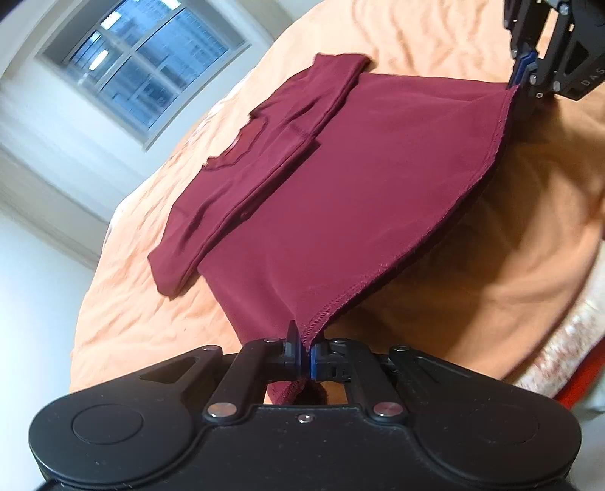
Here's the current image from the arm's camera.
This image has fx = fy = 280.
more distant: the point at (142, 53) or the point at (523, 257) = point at (142, 53)
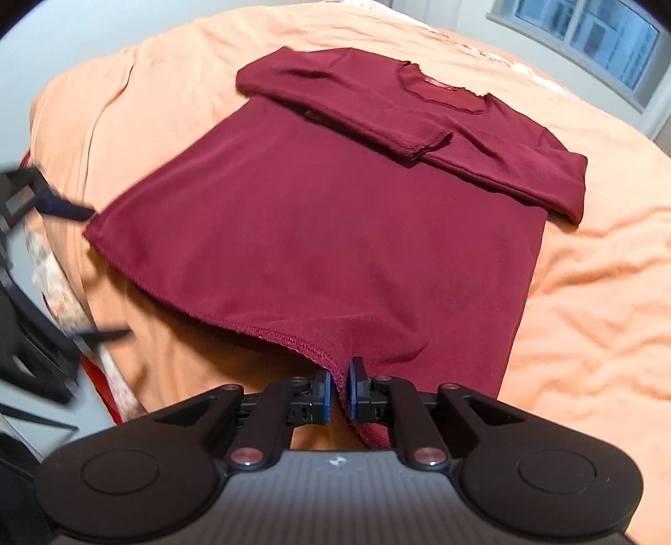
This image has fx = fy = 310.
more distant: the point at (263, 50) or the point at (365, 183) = point at (263, 50)
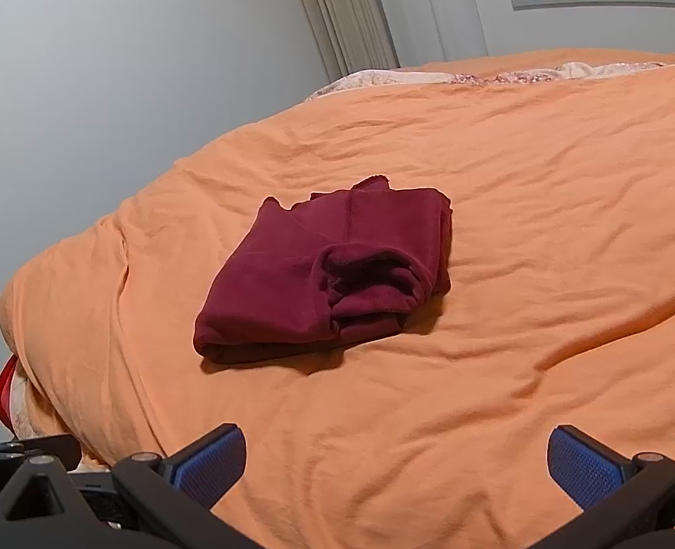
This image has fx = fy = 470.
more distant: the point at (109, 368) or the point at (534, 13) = point at (534, 13)
